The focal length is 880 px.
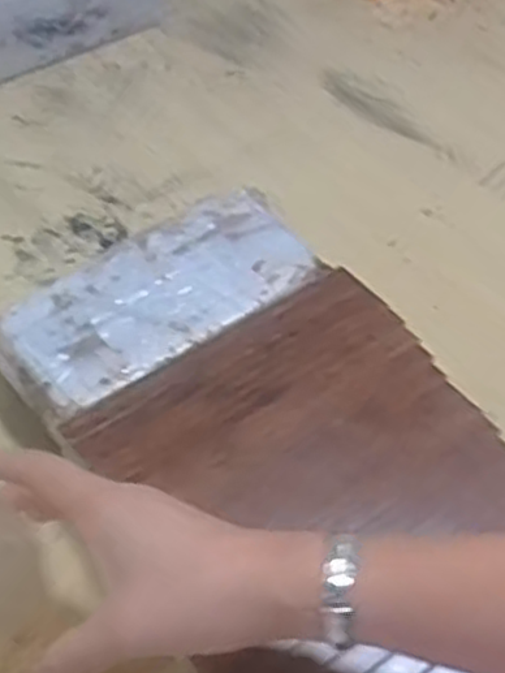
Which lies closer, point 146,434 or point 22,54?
point 146,434

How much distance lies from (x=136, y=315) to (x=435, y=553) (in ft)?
0.945

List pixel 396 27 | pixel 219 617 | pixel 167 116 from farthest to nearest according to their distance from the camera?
pixel 396 27 → pixel 167 116 → pixel 219 617

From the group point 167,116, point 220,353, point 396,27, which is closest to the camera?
point 220,353

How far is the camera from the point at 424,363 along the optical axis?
534 mm

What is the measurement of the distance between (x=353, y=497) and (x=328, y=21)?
57.1cm

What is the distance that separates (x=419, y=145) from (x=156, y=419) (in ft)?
1.271

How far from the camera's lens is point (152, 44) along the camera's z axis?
86.8cm

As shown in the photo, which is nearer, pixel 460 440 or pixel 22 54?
pixel 460 440

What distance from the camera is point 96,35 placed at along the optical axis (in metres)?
0.842

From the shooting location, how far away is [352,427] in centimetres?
50.1

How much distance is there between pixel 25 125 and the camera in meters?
0.777

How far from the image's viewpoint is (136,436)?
1.600 feet

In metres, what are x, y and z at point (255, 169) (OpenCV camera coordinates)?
(0.002, -0.135, 0.747)

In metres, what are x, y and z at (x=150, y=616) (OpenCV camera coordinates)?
(-0.040, 0.110, 0.334)

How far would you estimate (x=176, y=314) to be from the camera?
55.6 centimetres

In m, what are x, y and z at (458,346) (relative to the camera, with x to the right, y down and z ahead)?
(0.142, 0.008, 0.621)

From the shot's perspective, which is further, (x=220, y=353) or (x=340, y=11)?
(x=340, y=11)

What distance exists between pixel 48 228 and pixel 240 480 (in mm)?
314

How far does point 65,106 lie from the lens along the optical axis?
798mm

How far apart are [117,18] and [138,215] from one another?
0.242 m

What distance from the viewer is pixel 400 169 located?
742 mm
